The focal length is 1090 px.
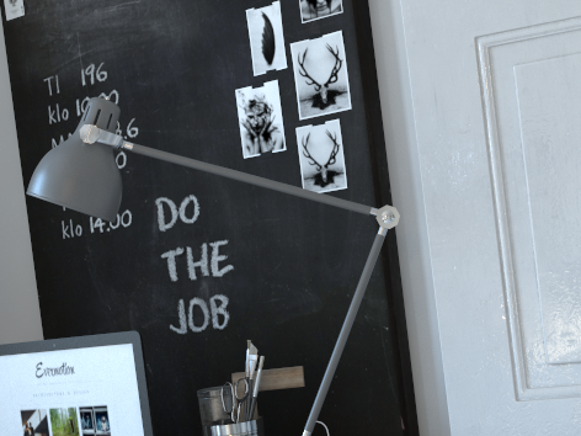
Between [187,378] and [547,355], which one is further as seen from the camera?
[187,378]

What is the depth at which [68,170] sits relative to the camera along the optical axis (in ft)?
6.06

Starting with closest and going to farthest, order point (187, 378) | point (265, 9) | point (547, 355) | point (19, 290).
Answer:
point (547, 355)
point (265, 9)
point (187, 378)
point (19, 290)

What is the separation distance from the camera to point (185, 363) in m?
2.34

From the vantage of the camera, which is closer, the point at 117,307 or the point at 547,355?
the point at 547,355

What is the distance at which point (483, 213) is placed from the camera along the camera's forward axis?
5.91 feet

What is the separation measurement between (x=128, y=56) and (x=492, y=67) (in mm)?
913

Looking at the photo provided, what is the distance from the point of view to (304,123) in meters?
2.14

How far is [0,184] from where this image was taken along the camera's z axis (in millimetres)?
2757

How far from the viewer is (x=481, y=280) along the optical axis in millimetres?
1801

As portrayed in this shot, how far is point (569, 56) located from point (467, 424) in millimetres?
629

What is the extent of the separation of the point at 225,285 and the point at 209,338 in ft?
0.40

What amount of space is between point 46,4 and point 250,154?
66 cm

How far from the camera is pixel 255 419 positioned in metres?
2.02

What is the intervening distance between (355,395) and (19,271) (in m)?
1.03

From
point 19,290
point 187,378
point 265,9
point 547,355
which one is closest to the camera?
point 547,355

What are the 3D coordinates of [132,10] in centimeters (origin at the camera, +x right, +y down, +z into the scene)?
(-33, -43, 241)

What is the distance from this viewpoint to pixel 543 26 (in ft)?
5.77

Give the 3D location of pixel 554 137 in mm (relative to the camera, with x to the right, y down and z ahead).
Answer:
(425, -131, 1746)

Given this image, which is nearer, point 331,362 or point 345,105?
point 331,362

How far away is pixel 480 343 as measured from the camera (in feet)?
5.91

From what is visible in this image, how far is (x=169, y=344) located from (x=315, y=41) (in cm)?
72

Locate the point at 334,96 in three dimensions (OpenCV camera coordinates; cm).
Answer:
(8, -23, 210)
